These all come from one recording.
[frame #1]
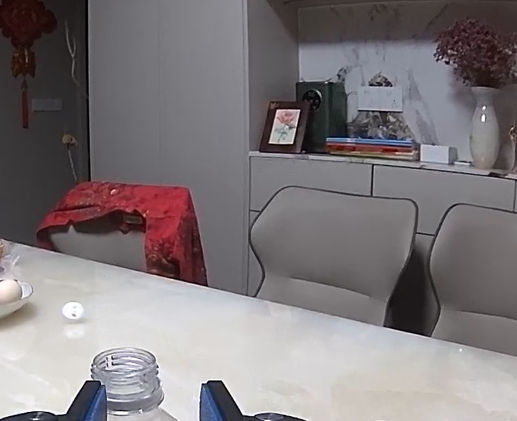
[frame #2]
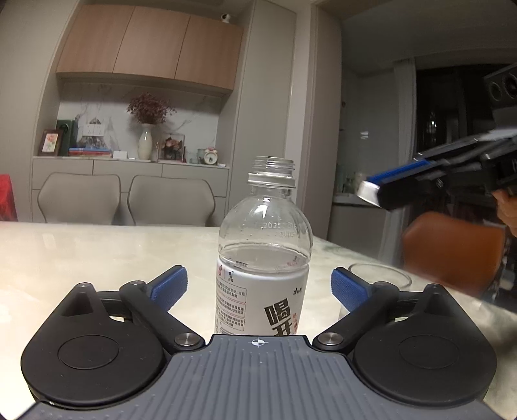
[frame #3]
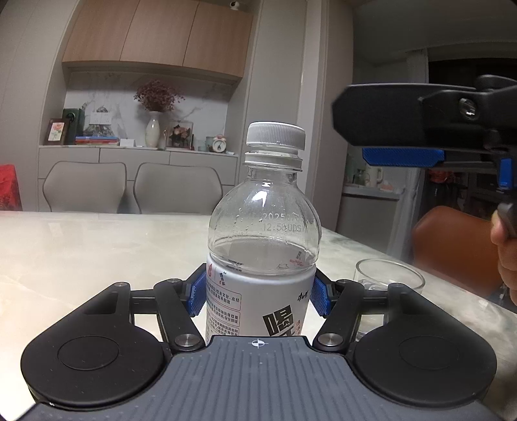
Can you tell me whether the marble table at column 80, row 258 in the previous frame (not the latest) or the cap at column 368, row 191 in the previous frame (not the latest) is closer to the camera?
The cap.

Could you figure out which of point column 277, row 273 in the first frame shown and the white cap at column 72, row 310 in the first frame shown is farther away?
Point column 277, row 273 in the first frame shown.

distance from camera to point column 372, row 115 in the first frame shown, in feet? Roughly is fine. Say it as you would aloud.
Six feet.

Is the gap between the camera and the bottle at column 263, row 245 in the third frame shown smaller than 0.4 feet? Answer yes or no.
Yes.

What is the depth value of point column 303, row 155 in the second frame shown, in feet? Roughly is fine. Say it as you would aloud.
Five feet.

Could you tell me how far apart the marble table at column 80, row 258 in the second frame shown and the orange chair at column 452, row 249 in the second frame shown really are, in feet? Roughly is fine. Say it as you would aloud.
Four feet.

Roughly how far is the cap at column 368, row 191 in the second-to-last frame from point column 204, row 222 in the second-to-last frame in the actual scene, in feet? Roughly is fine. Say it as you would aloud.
Four feet.

